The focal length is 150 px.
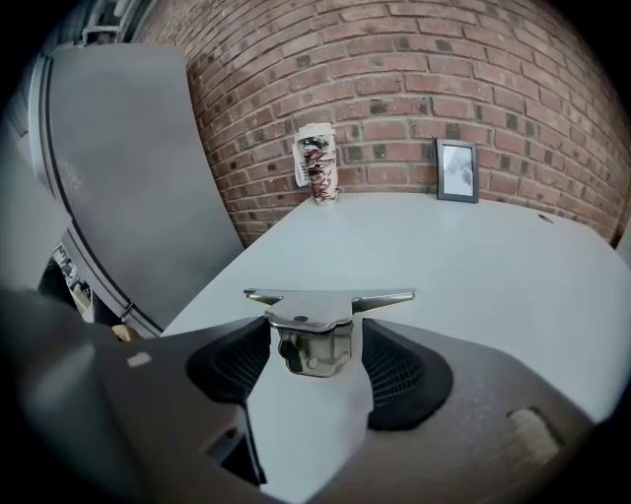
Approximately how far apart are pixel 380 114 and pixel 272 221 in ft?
1.671

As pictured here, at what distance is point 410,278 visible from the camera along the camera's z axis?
0.450 feet

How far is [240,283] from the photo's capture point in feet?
0.581

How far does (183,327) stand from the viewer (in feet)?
0.422

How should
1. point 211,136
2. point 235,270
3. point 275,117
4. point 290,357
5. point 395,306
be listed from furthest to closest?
point 211,136 > point 275,117 > point 235,270 > point 395,306 > point 290,357

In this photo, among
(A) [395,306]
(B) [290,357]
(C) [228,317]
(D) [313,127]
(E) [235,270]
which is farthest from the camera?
(D) [313,127]

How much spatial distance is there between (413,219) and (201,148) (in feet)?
2.244

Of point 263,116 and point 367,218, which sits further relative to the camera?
point 263,116

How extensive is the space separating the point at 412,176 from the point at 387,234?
0.809 feet

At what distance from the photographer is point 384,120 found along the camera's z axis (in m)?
0.271

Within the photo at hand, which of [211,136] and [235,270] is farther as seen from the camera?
[211,136]

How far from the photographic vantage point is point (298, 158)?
0.311 metres

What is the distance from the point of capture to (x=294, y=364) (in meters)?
0.081

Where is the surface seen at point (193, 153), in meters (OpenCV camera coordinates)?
(-0.421, -0.331, 0.381)

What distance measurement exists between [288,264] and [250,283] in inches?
2.11

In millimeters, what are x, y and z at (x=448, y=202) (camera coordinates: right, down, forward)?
(306, -105, 267)

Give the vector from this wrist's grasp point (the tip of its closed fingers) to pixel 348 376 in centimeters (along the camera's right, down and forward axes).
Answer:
(3.0, 3.4, -2.6)

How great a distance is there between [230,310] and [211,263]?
47.9cm

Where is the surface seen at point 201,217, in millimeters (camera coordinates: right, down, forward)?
(-408, -111, 458)

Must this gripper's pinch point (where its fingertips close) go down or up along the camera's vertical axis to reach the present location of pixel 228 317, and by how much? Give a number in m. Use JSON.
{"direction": "down", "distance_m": 0.021}

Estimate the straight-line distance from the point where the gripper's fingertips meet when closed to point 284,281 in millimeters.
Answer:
70

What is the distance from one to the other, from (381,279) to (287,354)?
4.44 inches

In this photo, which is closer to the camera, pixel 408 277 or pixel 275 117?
pixel 408 277

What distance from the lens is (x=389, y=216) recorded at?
25.5cm

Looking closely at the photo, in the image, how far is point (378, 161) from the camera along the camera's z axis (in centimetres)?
33.7

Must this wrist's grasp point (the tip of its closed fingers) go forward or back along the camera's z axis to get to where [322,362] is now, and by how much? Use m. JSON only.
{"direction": "back", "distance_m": 0.025}

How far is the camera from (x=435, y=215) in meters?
0.231
